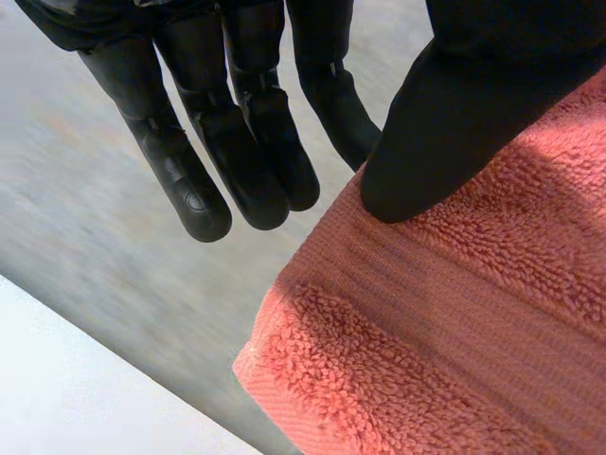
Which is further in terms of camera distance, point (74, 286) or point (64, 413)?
point (74, 286)

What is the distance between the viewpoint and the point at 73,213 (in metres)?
0.55

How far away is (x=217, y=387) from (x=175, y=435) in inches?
3.65

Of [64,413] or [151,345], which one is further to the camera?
[151,345]

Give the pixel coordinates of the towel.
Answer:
(454, 313)

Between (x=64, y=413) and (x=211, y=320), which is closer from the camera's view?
(x=64, y=413)

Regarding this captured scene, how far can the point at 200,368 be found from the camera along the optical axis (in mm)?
581

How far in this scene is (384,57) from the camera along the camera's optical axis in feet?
1.90

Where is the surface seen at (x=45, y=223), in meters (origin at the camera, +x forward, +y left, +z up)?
(0.543, 0.380, 0.011)

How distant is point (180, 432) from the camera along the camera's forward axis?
1.706 ft

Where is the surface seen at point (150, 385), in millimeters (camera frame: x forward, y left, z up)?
(549, 229, -230)

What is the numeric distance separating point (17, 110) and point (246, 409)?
0.56m

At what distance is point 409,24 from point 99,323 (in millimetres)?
666

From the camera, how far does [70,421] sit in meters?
0.44

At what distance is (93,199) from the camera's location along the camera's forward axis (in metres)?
0.55

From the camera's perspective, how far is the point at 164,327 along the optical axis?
0.57 meters

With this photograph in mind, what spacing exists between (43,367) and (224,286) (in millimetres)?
251

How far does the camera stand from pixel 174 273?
567 mm
